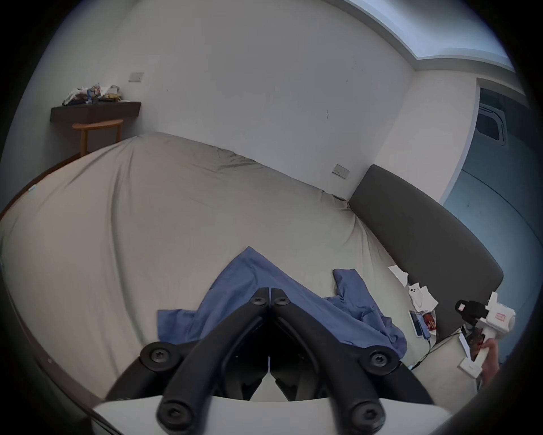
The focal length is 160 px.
distance from camera to point (323, 98), in centimetres? Answer: 104.7 centimeters
What is the distance between the camera and point (177, 163), in centimetres? Answer: 72.0 centimeters
how far away is point (231, 117) from the camera in this shot
Measure in centimetres. Answer: 109.8 centimeters
closest to cam between point (312, 181) and point (332, 352)? Answer: Point (332, 352)
At what distance from the camera does point (223, 130) appear, in centimetres? Answer: 114.9 centimeters
Point (333, 201) — depth, in centimetres? Answer: 133.2 centimeters
What's the as-the-crow-flies distance from point (333, 201) to point (312, 181), in centimetres? Answer: 27.8 centimeters
